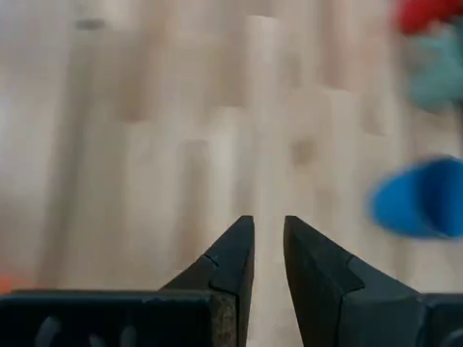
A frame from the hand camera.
**Question:** How far ahead, along the approach direction, is the blue mug @ (431, 202) from the gripper fingers in inches?
**Answer:** Approximately 10.1 in.

**Question:** Is the pale green mug @ (461, 59) beyond where the jaws end up after a 7.1 in advance along their pointing direction? Answer yes or no.
**Answer:** yes

**Question:** Determine the left-right offset of the blue mug @ (431, 202) from the fingertips. In inches, please.
**Answer:** Just about 8.7 in to the right.

**Question:** Give me the side offset to the pale green mug @ (461, 59), measured from the fingertips. In inches, please.
**Answer:** Just about 9.6 in to the right.

**Question:** Point the gripper at the pale green mug @ (461, 59): going by the camera picture, up or down?
**Answer:** It has to go up to point at the pale green mug @ (461, 59).

